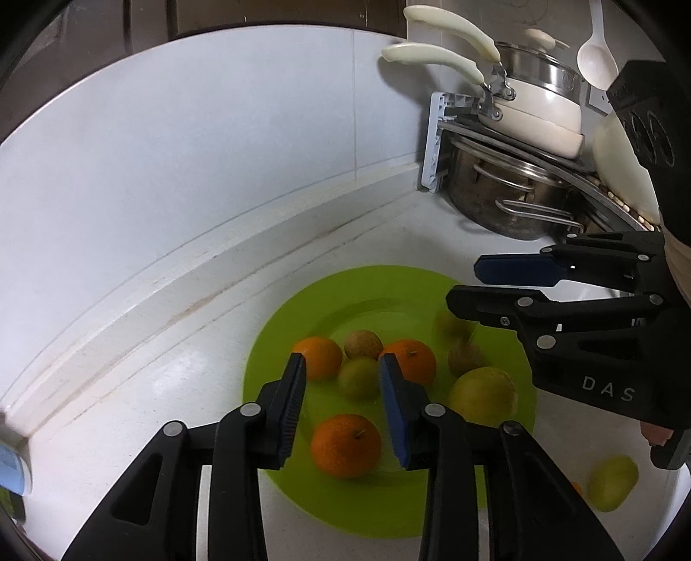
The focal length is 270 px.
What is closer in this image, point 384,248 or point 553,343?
point 553,343

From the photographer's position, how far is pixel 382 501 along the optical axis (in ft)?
0.398

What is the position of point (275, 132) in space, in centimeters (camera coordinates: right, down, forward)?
(-6.4, -15.3, 21.4)

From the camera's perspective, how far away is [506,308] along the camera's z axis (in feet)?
0.328

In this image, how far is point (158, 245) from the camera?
195 mm

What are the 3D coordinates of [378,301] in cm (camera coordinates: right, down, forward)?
(3.1, 0.8, 23.1)

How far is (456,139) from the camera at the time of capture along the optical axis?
28.9cm

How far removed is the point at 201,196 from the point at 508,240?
0.375 m

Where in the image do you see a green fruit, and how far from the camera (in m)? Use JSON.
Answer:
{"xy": [359, 378], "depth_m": 0.164}

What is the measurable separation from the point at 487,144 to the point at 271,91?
263mm

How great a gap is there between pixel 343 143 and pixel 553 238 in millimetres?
353

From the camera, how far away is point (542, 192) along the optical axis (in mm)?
247

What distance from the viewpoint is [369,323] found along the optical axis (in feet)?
0.732

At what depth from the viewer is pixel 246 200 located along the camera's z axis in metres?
0.238

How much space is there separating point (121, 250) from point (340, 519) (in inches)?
10.26

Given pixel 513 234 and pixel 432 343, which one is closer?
pixel 432 343

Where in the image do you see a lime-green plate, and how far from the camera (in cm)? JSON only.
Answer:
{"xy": [389, 287], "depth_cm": 23.6}

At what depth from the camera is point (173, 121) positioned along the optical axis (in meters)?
0.144

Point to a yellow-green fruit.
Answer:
[613, 483]

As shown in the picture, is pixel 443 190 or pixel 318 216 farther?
pixel 443 190
